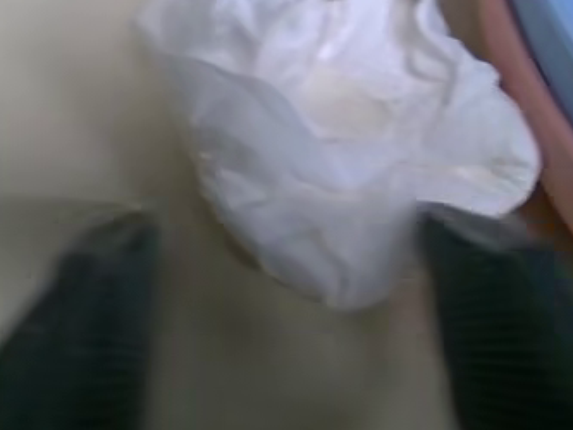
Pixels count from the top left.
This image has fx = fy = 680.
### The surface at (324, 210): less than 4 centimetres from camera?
Nope.

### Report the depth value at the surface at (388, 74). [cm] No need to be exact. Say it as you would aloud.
Eleven centimetres.

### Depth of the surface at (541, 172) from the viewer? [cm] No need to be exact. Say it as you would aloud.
Twelve centimetres.

